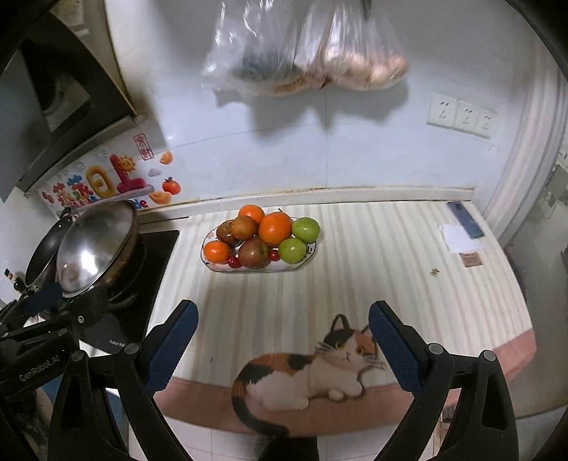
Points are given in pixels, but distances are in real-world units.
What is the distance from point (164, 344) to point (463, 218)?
76.8cm

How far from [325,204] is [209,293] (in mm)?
393

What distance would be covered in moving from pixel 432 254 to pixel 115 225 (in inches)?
31.30

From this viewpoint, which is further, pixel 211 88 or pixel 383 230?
pixel 383 230

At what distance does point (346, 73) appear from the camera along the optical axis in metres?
0.288

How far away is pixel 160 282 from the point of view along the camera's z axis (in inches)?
19.78

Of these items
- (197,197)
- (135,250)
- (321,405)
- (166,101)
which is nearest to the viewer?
(321,405)

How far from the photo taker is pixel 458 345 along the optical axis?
308 mm

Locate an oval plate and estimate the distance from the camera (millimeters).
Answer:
(213, 266), 488 millimeters

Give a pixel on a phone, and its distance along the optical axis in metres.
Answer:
(465, 220), 0.508 metres

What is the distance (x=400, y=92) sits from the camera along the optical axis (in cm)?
36.1

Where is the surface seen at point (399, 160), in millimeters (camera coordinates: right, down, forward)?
(317, -219, 508)

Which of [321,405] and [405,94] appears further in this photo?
[405,94]

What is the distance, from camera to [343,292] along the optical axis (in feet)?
1.435

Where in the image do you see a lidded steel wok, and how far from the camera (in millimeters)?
(96, 248), 365 millimeters

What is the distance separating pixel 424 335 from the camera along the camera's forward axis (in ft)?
1.125

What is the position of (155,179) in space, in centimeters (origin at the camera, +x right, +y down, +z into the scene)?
(-38.0, -18.3, 55.8)

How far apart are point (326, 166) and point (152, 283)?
0.552 metres

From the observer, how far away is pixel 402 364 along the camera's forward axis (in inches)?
2.87

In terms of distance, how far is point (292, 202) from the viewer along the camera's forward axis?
2.034 ft
